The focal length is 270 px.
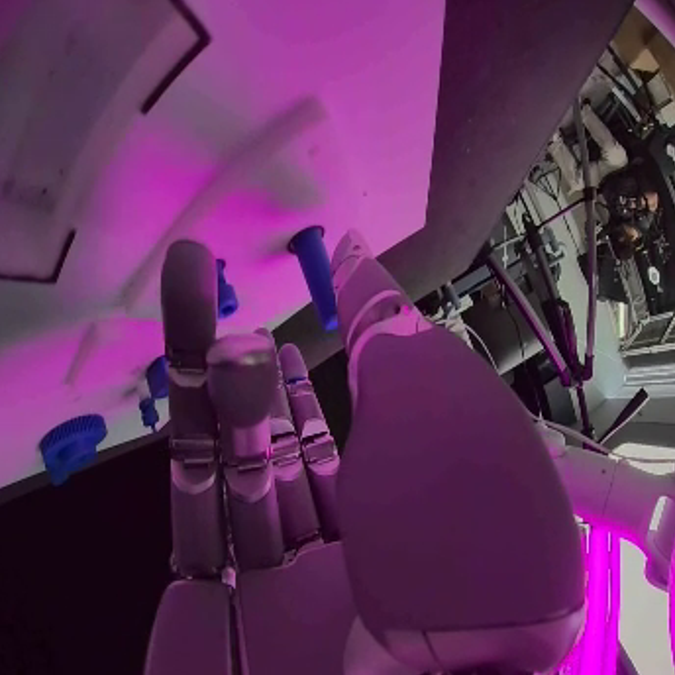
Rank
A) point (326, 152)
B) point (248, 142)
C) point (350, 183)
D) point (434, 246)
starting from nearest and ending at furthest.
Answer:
1. point (248, 142)
2. point (326, 152)
3. point (350, 183)
4. point (434, 246)

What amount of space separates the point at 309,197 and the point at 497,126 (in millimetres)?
131

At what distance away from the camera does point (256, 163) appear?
89 millimetres

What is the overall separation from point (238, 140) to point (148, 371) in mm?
142

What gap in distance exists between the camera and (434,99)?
101 millimetres

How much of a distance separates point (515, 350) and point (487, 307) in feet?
0.788

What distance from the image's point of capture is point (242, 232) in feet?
0.377

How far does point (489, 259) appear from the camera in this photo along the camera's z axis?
52.0 cm

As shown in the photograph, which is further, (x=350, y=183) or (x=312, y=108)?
(x=350, y=183)

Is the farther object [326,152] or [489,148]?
[489,148]

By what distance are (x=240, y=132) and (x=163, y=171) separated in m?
0.026

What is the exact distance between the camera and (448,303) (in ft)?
3.951

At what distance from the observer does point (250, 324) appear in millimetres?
210

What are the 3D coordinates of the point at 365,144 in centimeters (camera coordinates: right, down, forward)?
(1.1, -7.2, 11.1)

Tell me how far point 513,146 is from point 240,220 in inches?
8.04

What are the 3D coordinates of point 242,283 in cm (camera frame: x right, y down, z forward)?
(-5.6, -2.6, 15.1)

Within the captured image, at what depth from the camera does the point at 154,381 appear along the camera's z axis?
0.154 meters

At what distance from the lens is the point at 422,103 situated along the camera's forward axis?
10.1 cm

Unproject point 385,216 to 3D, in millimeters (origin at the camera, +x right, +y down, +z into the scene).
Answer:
(33, -70, 182)

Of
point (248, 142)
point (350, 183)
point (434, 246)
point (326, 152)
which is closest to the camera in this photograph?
point (248, 142)

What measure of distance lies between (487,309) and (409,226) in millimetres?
1308

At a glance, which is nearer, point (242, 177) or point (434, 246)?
point (242, 177)

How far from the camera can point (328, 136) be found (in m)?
0.097
